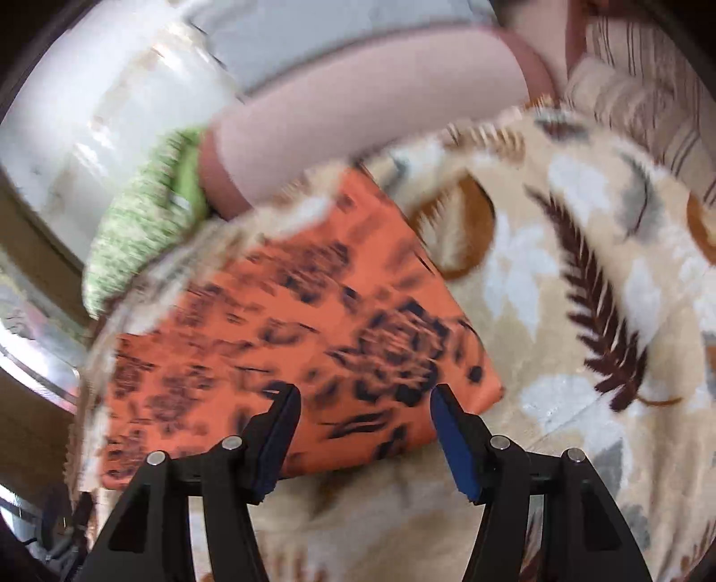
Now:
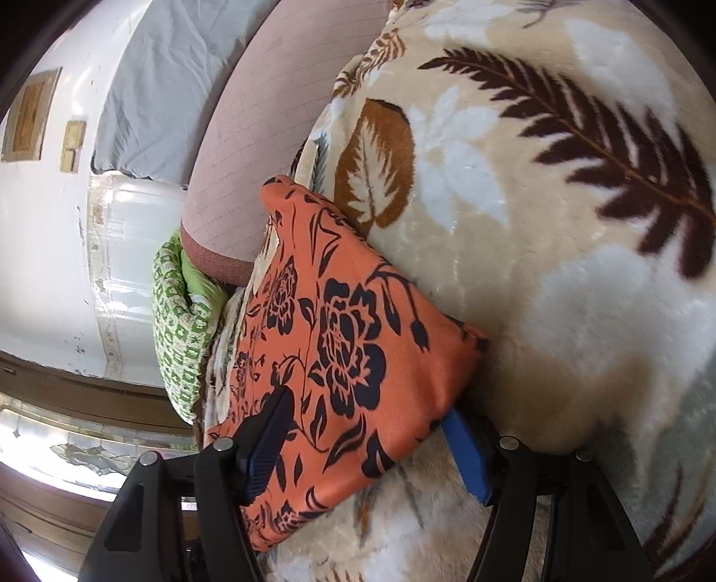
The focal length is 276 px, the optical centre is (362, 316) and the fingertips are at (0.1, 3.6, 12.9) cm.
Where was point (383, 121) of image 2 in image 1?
[473, 203]
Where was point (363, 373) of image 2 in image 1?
[416, 379]
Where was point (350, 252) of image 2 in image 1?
[439, 293]
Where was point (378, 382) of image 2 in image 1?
[428, 390]
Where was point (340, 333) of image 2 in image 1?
[403, 340]
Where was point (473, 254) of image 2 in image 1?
[504, 341]
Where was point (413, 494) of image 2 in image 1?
[404, 480]
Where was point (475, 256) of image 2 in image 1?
[505, 343]
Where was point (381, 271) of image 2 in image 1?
[462, 321]
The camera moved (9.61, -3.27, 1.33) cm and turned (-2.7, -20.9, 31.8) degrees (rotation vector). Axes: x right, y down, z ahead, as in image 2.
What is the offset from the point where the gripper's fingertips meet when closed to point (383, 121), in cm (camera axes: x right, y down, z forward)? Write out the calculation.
Match in image 1: (473, 203)
Lens distortion: large, but it mostly cancels out here
With the camera's turn undone = (473, 203) rotated by (2.7, 20.9, -31.8) degrees = (507, 81)
Disparity in x = 507 - 383 = 124 px
Pixels from centre = 507 - 362 = 145 px
Depth = (focal length * move right - pixels from centre * move ahead) / disparity = (276 * 9.61 - 145 * 1.33) / 124 = (2652.36 - 192.85) / 124 = 2459.51 / 124 = 19.8 cm
Right of the camera ~ 1.8 cm
Down from the camera ~ -17.1 cm
Offset = (right, down, depth) - fingertips = (1.8, -17.1, 19.8) - (0.1, 3.6, 12.9) = (1.7, -20.7, 6.9) cm
If I closed now, would that point be between the fingertips? no
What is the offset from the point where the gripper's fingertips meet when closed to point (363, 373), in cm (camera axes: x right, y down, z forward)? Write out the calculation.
Match in image 1: (416, 379)
Lens distortion: small
With the camera's turn undone = (416, 379) rotated by (2.7, 20.9, -31.8) degrees = (556, 301)
Disparity in x = 556 - 363 = 193 px
Pixels from centre = 556 - 362 = 194 px
Depth = (focal length * move right - pixels from centre * move ahead) / disparity = (276 * 9.61 - 194 * 1.33) / 193 = (2652.36 - 258.02) / 193 = 2394.34 / 193 = 12.4 cm
Right of the camera = (x - centre x) * depth / focal length = (363 - 362) * 12.4 / 276 = 0.0 cm
Down from the camera = (y - centre y) * depth / focal length = (373 - 316) * 12.4 / 276 = 2.6 cm
Offset = (right, down, depth) - fingertips = (0.0, 2.6, 12.4) - (0.1, 3.6, 12.9) = (-0.1, -1.0, -0.5) cm
If I closed now, would that point be between the fingertips? maybe
